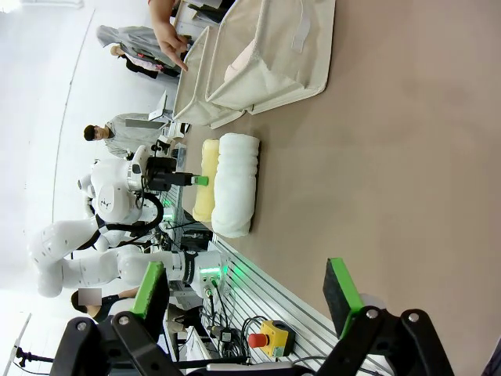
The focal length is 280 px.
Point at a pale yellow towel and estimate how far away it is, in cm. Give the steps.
Location: (204, 203)
Endpoints: (201, 221), (214, 139)
Size in pixels = √((214 - 201)² + (221 - 139)²) = 83 px
Actual size ≈ 20.8 cm
Depth = focal length × actual size / size in pixels = 280 × 20.8 / 83 = 70.2 cm
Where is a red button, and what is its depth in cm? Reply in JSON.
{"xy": [256, 340], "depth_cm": 62.1}
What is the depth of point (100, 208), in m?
0.66
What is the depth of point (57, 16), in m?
3.99
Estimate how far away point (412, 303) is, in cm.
24.6
